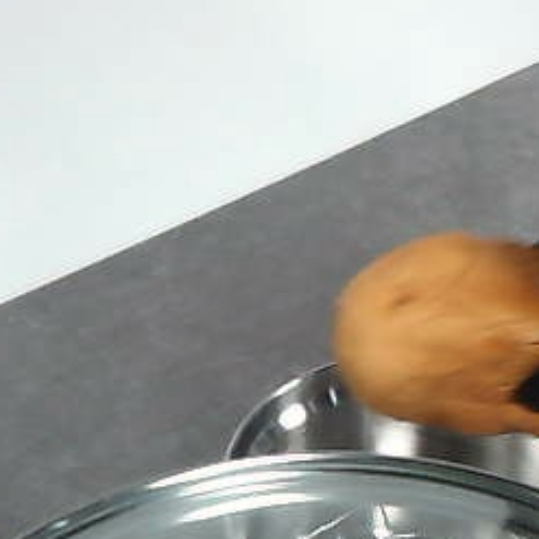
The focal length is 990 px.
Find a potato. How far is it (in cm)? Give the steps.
Pixel: (457, 315)
Endpoints: (460, 432), (486, 239)
Size in pixels = sqrt((486 - 460)^2 + (432 - 239)^2) = 195 px
Actual size ≈ 5.6 cm
Depth = focal length * actual size / size in pixels = 990 * 5.6 / 195 = 28.4 cm
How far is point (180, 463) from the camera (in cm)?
57.9
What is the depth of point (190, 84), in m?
0.721
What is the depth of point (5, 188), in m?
0.660
